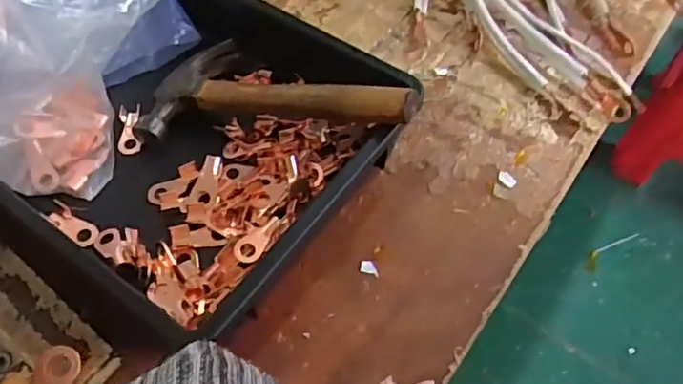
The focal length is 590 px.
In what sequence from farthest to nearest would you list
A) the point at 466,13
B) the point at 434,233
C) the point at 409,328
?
the point at 466,13
the point at 434,233
the point at 409,328

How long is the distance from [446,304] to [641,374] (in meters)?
0.827

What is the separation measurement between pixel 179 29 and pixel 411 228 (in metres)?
0.258

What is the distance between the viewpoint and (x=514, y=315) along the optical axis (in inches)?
42.64

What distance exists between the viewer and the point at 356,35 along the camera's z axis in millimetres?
545

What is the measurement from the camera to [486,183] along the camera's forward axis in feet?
1.501

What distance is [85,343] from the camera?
14.53 inches

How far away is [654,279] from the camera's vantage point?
1.103m

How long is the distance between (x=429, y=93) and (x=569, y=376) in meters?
0.763

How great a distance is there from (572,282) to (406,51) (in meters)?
0.809

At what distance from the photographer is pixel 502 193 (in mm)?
456

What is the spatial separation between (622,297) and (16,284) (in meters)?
1.042

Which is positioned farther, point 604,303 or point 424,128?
point 604,303

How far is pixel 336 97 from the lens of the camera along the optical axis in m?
0.415

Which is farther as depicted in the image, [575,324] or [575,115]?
[575,324]

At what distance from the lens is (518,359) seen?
1053mm

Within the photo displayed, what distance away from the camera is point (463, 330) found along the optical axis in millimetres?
392

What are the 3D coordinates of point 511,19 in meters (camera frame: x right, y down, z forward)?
(0.159, -0.161, 0.551)

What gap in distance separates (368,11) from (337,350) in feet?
1.085

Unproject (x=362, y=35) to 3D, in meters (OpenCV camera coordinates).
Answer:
(0.019, -0.144, 0.545)

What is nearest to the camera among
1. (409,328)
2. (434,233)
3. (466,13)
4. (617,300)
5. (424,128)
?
(409,328)

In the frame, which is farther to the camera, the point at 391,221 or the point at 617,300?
the point at 617,300

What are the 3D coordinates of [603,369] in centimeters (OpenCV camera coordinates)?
(46.8, 31.6, 105.3)
